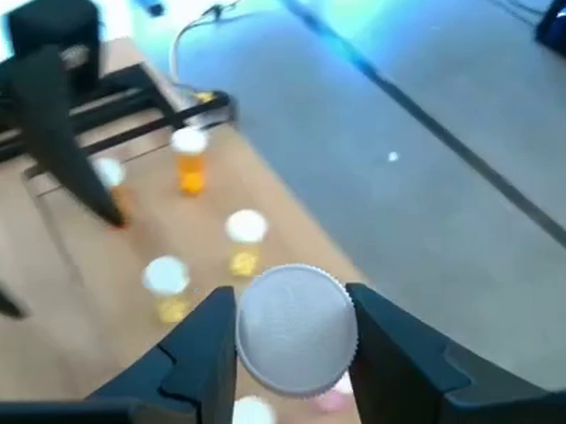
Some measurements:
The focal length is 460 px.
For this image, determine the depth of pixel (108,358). Looks like 45.6 cm.
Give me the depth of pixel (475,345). Its depth is about 143.0 cm.
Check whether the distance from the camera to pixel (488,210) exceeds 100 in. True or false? false
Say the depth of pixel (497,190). Its depth is about 183.4 cm.
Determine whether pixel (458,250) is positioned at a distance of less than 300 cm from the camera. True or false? true
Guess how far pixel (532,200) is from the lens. Pixel (532,200) sits about 182.7 cm away.
